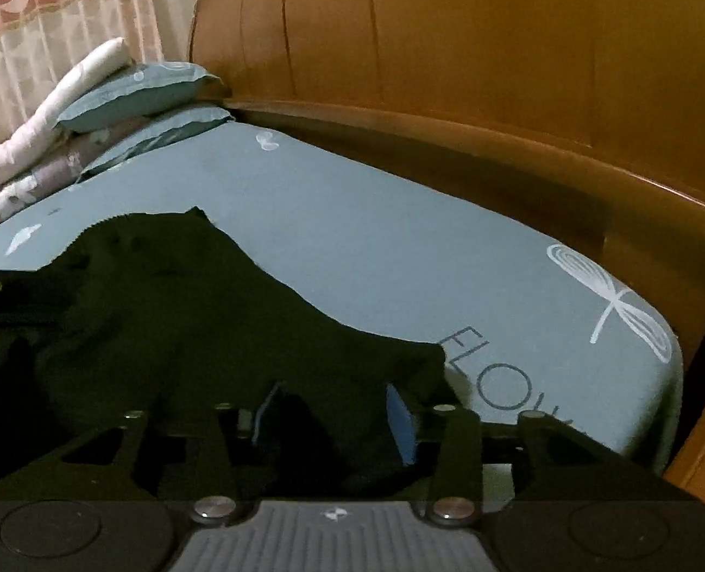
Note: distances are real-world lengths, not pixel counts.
Between point (488, 334) and point (55, 38), the distance is 267 centimeters.
Depth comparison of point (112, 80) and point (83, 226): the farther is point (112, 80).
Of point (663, 381) and point (55, 38), the shallower in depth is point (663, 381).
The distance between the lens and point (372, 461) is 12 centimeters.
Point (254, 16) appears at a camera distance of 65 centimeters.
